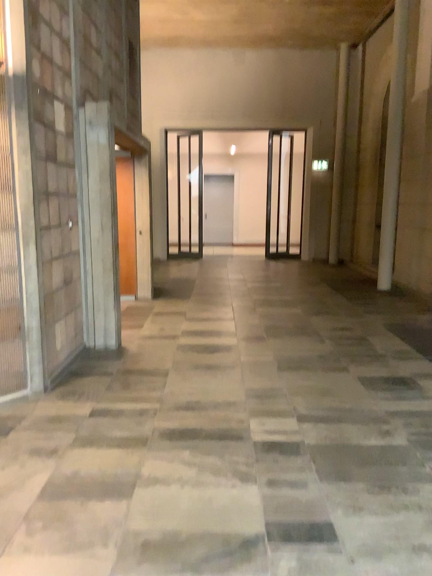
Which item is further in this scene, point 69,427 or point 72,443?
point 69,427

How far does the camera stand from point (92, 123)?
14.4 ft

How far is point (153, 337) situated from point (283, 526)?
309 centimetres

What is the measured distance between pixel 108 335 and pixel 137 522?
2626 millimetres

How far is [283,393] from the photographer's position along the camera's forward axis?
3512 millimetres

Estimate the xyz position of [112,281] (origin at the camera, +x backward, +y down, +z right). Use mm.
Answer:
(-4547, -4, -975)

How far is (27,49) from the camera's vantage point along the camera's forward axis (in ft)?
10.4

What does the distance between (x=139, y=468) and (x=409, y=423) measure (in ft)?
5.66

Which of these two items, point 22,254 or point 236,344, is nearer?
point 22,254

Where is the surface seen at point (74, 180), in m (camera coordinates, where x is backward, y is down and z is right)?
(-4.21, -0.89, -1.24)

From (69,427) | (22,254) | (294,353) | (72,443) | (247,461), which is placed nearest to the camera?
(247,461)

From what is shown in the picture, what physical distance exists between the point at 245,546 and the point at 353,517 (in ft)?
1.73

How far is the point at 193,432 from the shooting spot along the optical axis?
9.55 feet

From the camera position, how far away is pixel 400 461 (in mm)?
2588

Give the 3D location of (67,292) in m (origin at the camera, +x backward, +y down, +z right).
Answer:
(-4.04, 0.09, -1.25)

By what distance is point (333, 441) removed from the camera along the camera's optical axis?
281 centimetres

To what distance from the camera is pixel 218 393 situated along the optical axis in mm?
3502

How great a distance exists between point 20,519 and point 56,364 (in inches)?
69.8

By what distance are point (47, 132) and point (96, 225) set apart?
3.56ft

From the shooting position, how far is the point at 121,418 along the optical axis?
3.09 meters

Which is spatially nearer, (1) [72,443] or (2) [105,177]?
(1) [72,443]

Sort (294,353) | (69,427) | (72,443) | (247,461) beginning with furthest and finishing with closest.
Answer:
(294,353) > (69,427) > (72,443) > (247,461)

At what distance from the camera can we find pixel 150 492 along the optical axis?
230cm
